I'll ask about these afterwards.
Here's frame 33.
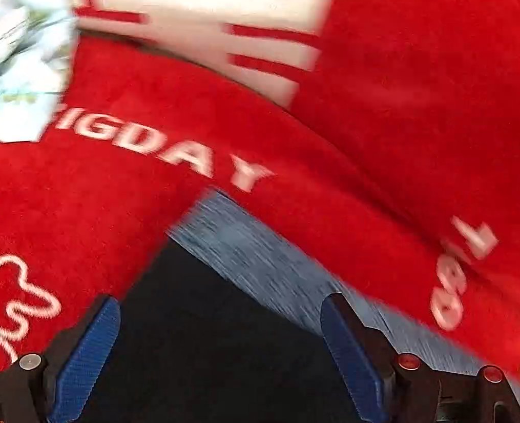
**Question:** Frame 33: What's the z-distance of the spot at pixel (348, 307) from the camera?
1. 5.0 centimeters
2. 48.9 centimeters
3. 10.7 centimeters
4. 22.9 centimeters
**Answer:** 3.

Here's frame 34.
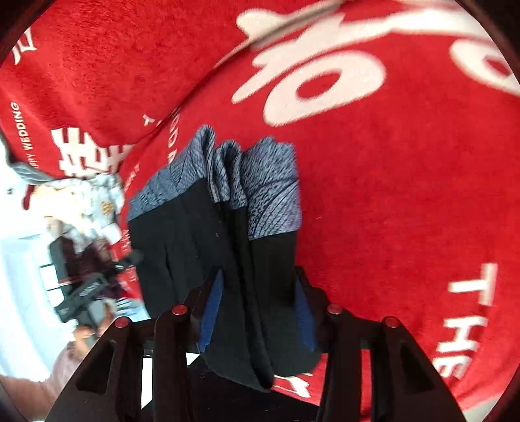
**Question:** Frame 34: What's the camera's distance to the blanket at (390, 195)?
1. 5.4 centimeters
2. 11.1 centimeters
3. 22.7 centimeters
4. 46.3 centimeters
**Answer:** 2.

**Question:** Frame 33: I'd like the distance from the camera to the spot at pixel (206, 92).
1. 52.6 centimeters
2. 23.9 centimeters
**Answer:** 2.

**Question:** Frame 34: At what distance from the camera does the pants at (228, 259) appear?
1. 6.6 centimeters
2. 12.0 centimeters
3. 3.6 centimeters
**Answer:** 2.

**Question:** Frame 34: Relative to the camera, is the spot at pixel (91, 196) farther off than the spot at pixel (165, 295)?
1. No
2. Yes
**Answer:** 2.

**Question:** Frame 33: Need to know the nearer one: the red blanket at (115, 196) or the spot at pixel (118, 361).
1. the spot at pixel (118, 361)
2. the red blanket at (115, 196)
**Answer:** 1.

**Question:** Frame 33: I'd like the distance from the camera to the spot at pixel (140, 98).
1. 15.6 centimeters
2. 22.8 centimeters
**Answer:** 2.

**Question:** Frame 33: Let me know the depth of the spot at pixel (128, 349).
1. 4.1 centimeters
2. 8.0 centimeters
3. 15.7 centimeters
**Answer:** 3.

